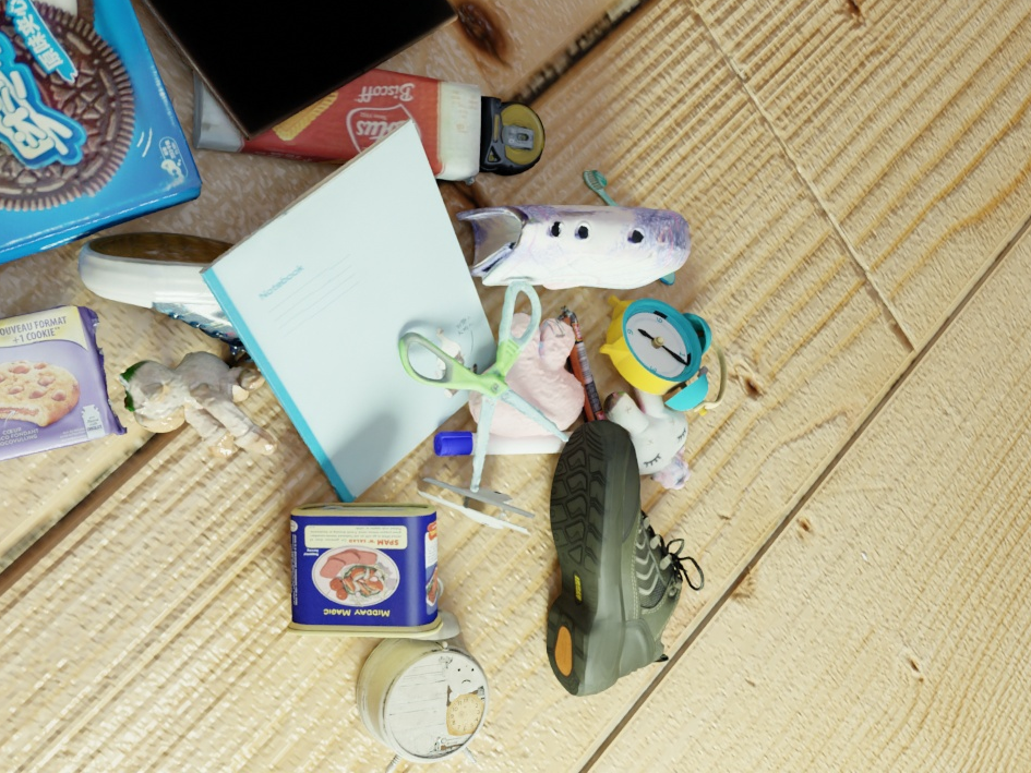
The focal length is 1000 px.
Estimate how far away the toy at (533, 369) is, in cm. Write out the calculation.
Edges: (524, 312), (524, 439)
Physical size across the view ≈ 10.6 cm
Apparent size = 439 - 312 = 127 px
Depth = focal length * physical size / apparent size = 1000 * 10.6 / 127 = 83.5 cm
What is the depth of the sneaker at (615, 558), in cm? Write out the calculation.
Edges: (605, 420), (594, 694)
Physical size across the view ≈ 23.7 cm
Apparent size = sqrt((605 - 594)^2 + (694 - 420)^2) = 274 px
Depth = focal length * physical size / apparent size = 1000 * 23.7 / 274 = 86.5 cm
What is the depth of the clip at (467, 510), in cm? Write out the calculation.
Edges: (421, 479), (532, 517)
Physical size across the view ≈ 9.7 cm
Apparent size = sqrt((532 - 421)^2 + (517 - 479)^2) = 117 px
Depth = focal length * physical size / apparent size = 1000 * 9.7 / 117 = 82.9 cm
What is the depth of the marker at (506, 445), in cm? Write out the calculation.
Edges: (433, 443), (563, 443)
Physical size across the view ≈ 11.1 cm
Apparent size = 563 - 433 = 130 px
Depth = focal length * physical size / apparent size = 1000 * 11.1 / 130 = 85.4 cm
